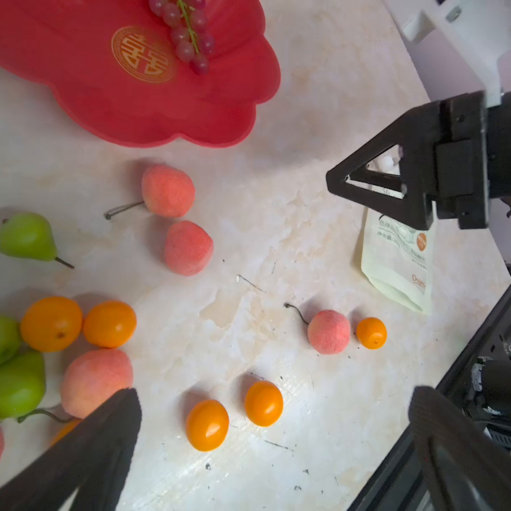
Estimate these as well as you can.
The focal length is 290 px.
1. Which vertical line of a 3x3 composition grid lies closer to the red flower-shaped fruit bowl at pixel column 96, row 48: right or left?
left
2. Mirror the photo across its vertical centre line. From the pink peach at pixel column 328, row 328, which way is the gold emblem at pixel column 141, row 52 now, right or left?
right
3. Taking the gripper as zero, is the pink peach's sideways error toward the camera's left or right?
right
4. The gold emblem would fall on which page of a book spread, left or right, if the image is printed mirrored?
right
5. If the goal is to get the red flower-shaped fruit bowl at pixel column 96, row 48 nearer the photo's vertical midline, should I tap its right or left side?
left
